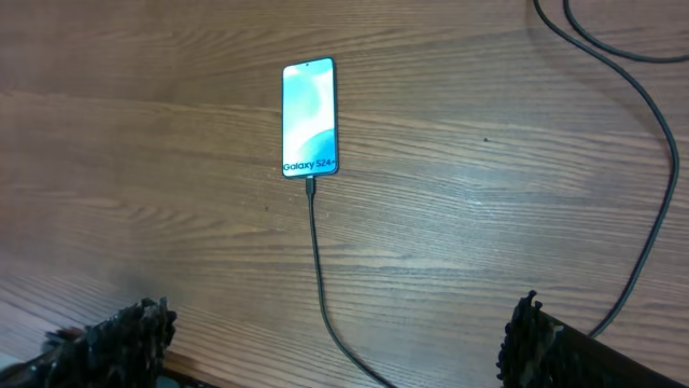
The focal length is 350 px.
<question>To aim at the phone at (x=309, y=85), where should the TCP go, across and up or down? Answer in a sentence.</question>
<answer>The horizontal and vertical correction to target the phone at (x=309, y=85) is 46 mm to the left and 8 mm up.</answer>
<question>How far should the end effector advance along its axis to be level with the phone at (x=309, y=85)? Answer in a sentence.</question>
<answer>For the fingertips to be even with the phone at (x=309, y=85), the arm must advance 409 mm.</answer>
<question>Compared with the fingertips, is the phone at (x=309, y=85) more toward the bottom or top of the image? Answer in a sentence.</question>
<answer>The phone at (x=309, y=85) is nearer the top of the image than the fingertips.</answer>
